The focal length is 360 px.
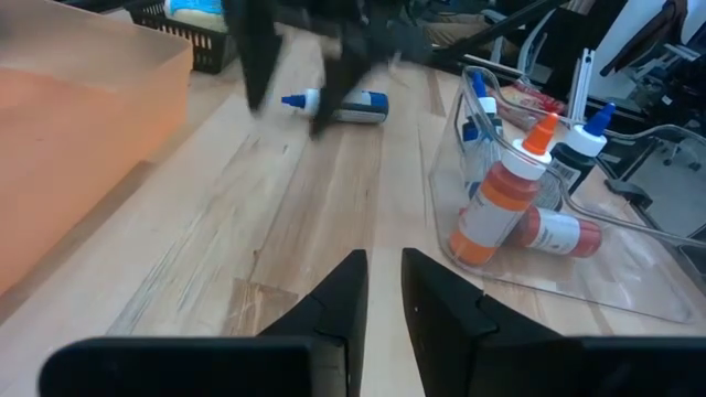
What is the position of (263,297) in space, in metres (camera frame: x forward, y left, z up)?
(0.218, 0.056, -0.058)

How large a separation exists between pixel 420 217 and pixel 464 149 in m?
0.070

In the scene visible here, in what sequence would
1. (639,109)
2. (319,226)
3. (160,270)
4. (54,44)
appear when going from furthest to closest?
1. (639,109)
2. (54,44)
3. (319,226)
4. (160,270)

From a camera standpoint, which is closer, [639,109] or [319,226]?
[319,226]

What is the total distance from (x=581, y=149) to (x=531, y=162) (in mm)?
94

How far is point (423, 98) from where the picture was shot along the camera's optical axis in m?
0.534

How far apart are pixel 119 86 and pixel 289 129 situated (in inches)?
6.60

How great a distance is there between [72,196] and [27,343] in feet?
0.271

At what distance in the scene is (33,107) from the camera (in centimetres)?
29.5

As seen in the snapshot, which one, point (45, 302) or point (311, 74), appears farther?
point (311, 74)

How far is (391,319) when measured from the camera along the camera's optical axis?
0.229 meters

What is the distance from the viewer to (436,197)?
347 mm

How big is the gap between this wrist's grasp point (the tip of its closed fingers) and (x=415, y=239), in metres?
0.187

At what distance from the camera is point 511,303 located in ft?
0.871

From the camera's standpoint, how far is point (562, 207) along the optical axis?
0.991ft

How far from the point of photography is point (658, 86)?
0.728m

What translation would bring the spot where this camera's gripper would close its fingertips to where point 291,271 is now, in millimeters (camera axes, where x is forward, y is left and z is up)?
(128, 52, -27)

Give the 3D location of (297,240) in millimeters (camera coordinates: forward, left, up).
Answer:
(259, 42, -28)

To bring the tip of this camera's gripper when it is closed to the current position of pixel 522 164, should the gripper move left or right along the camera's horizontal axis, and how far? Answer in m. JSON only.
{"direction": "right", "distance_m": 0.099}

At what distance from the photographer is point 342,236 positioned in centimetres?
27.5

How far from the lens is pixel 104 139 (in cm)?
22.3

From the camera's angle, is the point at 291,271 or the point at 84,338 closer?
the point at 84,338

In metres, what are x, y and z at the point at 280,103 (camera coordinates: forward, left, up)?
(0.413, 0.086, 0.114)

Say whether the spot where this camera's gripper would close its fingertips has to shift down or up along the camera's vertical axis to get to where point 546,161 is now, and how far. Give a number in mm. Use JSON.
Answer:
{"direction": "up", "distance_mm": 45}

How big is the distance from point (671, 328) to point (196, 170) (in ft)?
1.334

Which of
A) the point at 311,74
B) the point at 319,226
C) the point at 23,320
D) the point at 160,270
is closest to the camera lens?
the point at 23,320
